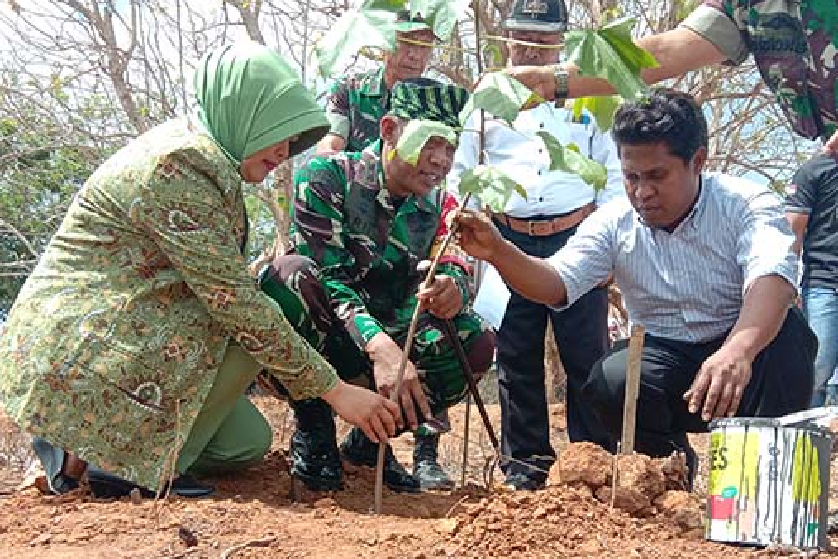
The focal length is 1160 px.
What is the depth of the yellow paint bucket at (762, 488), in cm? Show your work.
Edge pixels: (803, 412), (803, 550)
Actual span ≈ 25.8 cm
Span in the image = 550 - 412 = 138 px
Depth = focal length * actual span / span in the image = 1160 * 25.8 / 138 = 216.9 cm
